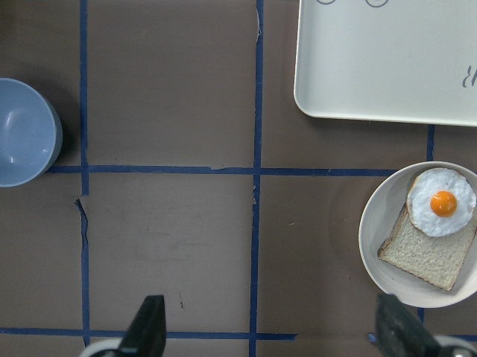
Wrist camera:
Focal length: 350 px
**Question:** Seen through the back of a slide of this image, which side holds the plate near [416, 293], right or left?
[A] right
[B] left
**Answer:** [B]

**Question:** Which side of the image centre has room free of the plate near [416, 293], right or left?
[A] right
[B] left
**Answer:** [B]

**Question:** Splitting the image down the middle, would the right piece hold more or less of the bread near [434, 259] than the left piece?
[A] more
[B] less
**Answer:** [A]

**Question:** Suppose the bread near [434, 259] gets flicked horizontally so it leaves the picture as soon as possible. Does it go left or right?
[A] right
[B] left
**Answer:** [A]

